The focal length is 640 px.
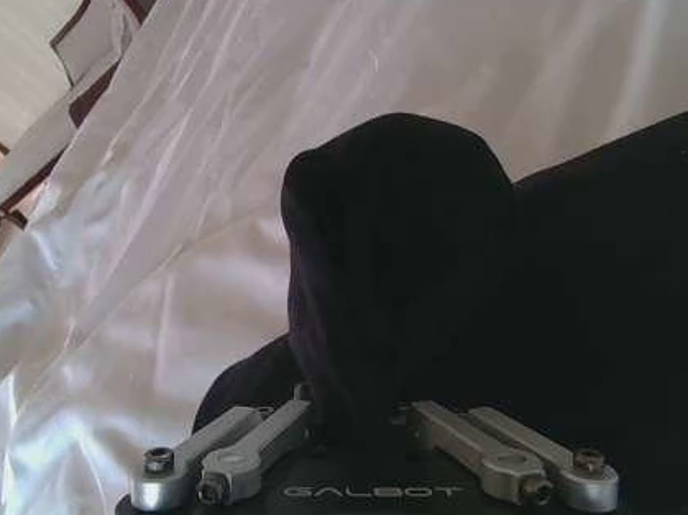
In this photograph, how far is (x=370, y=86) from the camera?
46.1 centimetres

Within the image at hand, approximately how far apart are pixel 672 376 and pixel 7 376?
0.60 meters

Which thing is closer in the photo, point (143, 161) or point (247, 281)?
point (247, 281)

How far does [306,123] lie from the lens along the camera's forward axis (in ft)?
1.62

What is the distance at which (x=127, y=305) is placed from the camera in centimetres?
47.4

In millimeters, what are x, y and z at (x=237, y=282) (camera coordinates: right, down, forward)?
(-69, 16, 411)

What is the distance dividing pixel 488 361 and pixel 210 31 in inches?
31.10

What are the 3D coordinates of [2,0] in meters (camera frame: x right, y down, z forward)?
(-1.948, -1.468, 3.540)

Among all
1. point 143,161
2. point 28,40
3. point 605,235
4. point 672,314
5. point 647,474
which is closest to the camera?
point 647,474

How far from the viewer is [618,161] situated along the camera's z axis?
0.834ft

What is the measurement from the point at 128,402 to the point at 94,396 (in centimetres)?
4.3

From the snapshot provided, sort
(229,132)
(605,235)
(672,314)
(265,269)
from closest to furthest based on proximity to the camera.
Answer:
1. (672,314)
2. (605,235)
3. (265,269)
4. (229,132)

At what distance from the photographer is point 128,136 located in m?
0.84

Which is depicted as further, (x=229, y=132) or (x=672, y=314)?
(x=229, y=132)

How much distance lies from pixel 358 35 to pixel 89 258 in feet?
1.30

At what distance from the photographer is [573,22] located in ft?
1.18

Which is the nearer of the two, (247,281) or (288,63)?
(247,281)

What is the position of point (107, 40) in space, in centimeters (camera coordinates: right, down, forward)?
(-132.4, -121.9, 351.3)

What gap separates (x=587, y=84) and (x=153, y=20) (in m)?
1.16

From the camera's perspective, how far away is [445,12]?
45.1 cm

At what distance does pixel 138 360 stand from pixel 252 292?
0.10 metres

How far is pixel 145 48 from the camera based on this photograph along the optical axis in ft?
3.88

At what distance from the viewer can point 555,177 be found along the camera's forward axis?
26.8 cm
